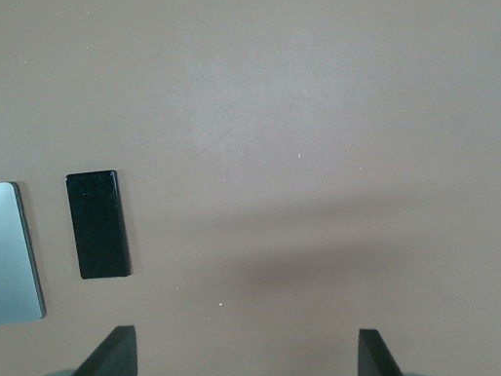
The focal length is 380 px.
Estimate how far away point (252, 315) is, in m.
0.569
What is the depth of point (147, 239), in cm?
55.6
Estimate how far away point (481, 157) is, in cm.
53.5
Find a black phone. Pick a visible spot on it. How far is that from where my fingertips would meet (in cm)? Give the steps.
Where the fingertips would meet: at (251, 337), depth ≈ 16.4 cm
Black phone: at (93, 191), depth ≈ 54.3 cm
Ahead = object depth - fingertip depth = 54.3 - 16.4 = 37.9 cm
Right of the fingertips ≈ -25.4 cm
Down from the fingertips ≈ -7.3 cm
Straight-line distance = √(ahead² + right² + down²) = √(37.9² + (-25.4)² + (-7.3)²) = 46.2 cm
